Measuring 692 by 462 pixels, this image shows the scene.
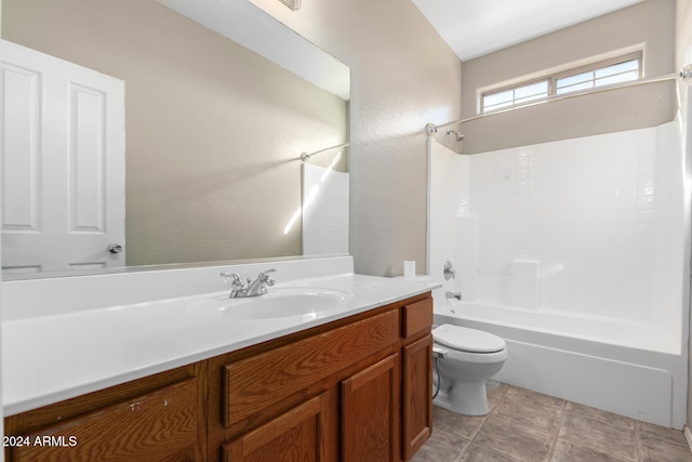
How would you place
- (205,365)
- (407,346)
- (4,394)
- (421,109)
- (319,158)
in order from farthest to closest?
(421,109) > (319,158) > (407,346) > (205,365) > (4,394)

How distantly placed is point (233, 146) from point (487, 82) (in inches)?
109

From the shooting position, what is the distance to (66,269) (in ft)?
3.02

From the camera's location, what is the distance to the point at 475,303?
3.00 m

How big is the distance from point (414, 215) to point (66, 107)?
2.02 meters

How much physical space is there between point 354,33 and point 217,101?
104cm

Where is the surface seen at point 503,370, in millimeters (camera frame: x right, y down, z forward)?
(1093, 969, 2236)

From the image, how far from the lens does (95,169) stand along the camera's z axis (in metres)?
0.97

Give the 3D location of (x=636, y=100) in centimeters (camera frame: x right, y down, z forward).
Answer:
(222, -100, 246)

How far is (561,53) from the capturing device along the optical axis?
108 inches

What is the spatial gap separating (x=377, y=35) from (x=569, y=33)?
1.85 metres

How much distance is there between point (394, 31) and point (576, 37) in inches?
66.6

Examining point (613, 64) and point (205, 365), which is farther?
point (613, 64)

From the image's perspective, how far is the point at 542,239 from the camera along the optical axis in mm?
2818

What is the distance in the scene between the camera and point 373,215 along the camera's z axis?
2.02 meters

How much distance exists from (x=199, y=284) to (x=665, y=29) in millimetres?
3511

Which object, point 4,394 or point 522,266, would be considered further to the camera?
point 522,266

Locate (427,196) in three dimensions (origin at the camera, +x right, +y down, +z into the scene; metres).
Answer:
(0.66, -0.28, 2.59)

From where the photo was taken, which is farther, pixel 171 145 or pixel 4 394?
pixel 171 145

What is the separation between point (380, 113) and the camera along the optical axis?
204cm

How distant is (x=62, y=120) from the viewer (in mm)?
908

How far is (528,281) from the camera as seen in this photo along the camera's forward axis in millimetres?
2818

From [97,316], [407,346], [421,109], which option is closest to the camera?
[97,316]
